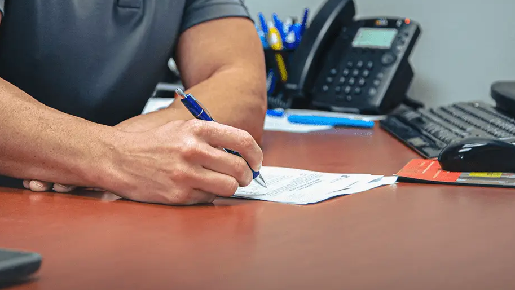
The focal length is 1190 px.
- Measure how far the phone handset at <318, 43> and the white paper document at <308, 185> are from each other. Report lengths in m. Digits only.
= 0.86
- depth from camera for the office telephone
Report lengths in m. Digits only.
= 2.30
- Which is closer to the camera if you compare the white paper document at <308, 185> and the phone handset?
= white paper document
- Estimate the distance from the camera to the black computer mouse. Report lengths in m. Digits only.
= 1.57
